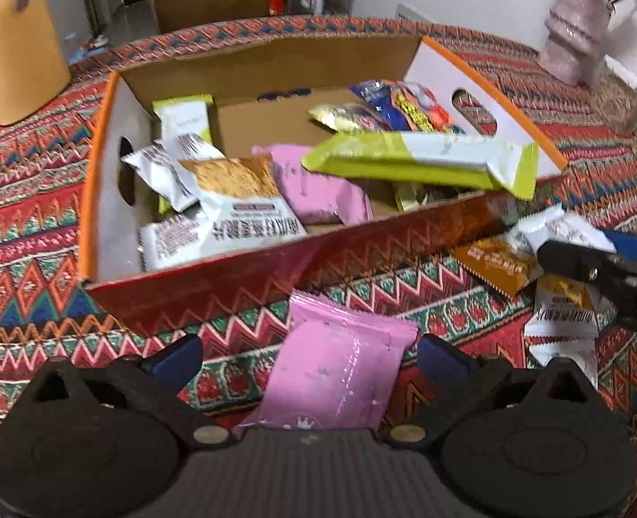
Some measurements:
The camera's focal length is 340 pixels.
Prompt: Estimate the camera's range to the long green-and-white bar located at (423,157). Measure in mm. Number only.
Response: 180

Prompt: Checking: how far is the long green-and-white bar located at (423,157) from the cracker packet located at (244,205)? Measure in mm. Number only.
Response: 103

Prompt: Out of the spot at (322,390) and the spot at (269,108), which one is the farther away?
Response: spot at (269,108)

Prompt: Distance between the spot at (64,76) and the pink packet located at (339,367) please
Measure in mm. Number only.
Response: 525

